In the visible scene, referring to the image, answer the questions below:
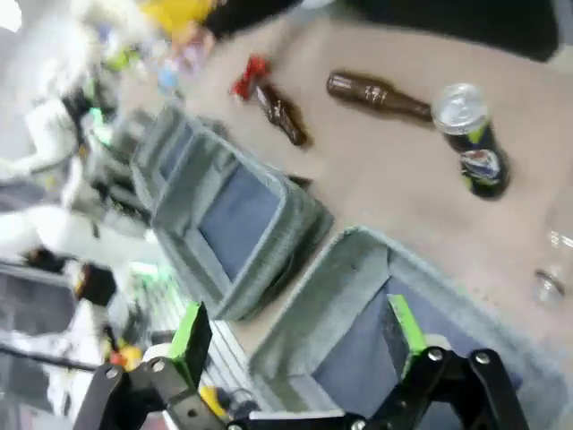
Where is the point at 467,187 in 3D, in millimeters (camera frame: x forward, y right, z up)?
(344, 214, 40)

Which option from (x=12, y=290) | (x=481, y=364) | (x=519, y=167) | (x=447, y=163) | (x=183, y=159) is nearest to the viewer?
(x=481, y=364)

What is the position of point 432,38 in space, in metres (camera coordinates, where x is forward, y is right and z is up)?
(0.456, 0.249, 0.313)

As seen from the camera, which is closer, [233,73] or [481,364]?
[481,364]

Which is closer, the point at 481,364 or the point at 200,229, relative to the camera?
the point at 481,364

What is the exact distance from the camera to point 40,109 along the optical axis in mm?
729

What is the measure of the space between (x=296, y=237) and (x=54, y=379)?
4.339 ft

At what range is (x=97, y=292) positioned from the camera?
6.582ft

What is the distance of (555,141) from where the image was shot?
287 mm

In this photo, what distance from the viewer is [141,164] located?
857 mm

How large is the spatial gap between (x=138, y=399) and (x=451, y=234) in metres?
0.353

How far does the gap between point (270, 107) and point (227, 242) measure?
0.844 feet

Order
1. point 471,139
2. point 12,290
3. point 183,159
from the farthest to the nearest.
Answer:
1. point 12,290
2. point 183,159
3. point 471,139

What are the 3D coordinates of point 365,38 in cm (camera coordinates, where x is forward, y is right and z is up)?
(55.7, 15.4, 35.7)

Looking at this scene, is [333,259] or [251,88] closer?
[333,259]

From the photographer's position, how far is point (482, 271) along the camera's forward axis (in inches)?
12.06

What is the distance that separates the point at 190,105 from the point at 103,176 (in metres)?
1.631

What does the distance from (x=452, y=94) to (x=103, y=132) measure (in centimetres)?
241.0

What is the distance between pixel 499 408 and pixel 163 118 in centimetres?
93.1

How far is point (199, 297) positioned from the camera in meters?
0.466

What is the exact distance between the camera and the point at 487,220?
32.0 cm

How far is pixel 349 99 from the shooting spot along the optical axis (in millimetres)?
480

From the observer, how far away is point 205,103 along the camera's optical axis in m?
0.867
